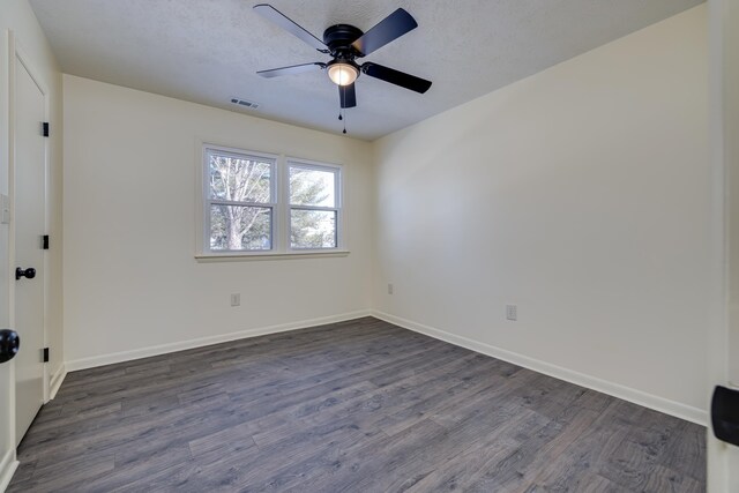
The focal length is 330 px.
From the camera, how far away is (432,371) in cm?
277

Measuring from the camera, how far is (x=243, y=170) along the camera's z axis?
3.70 m

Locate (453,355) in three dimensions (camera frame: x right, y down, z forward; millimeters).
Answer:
(799, 1035, 3139)

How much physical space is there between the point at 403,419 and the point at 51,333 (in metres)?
2.57

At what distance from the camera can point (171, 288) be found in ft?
10.6

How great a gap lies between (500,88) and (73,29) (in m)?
3.25

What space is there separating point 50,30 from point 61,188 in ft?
3.80

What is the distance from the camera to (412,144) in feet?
13.0

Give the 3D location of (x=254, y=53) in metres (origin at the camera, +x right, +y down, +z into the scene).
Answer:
(-0.85, -1.43, 2.44)

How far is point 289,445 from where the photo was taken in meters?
1.82

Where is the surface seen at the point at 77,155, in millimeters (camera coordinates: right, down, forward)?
(-2472, -773, 2789)

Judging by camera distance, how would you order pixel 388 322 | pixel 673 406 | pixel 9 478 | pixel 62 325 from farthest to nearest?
pixel 388 322
pixel 62 325
pixel 673 406
pixel 9 478

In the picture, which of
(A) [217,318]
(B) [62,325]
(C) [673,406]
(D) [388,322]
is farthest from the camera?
(D) [388,322]

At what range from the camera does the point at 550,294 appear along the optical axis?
2689mm

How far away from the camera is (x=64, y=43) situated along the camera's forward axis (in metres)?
2.32

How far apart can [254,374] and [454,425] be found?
5.35 ft

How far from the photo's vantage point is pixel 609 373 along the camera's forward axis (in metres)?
2.36

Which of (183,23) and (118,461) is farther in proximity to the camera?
(183,23)

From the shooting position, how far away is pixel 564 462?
5.48 ft

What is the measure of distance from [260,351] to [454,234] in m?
2.29

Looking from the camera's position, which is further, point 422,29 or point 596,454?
point 422,29

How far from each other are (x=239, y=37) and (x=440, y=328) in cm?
318

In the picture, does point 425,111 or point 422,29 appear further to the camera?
point 425,111
